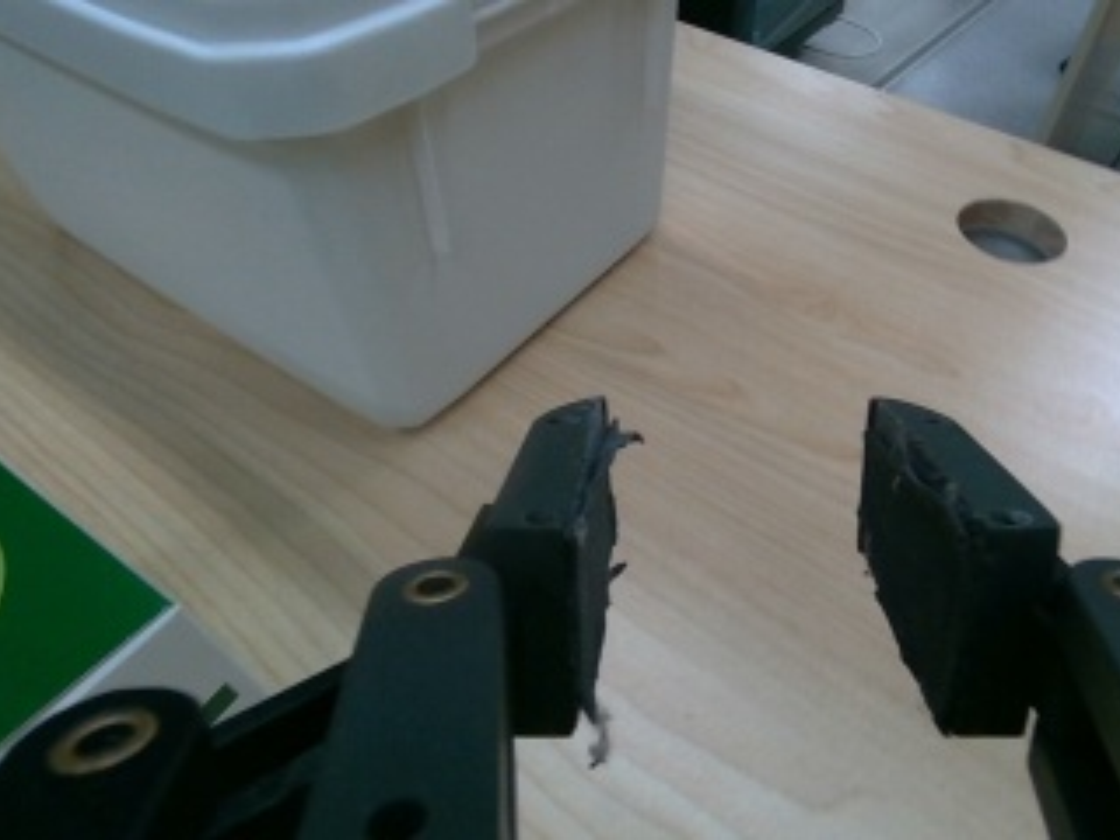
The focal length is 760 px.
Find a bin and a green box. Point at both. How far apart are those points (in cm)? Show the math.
Bin: at (323, 194), depth ≈ 17.6 cm
Green box: at (22, 593), depth ≈ 13.5 cm
Difference in the image plane ≈ 9.1 cm
Depth difference = 17.6 − 13.5 = 4.1 cm
Distance = √(difference in the image plane² + depth difference²) = √(9.1² + 4.1²) = 10.0 cm
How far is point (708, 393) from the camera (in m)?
0.273
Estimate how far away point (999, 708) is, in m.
0.078
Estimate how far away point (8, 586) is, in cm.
13.5
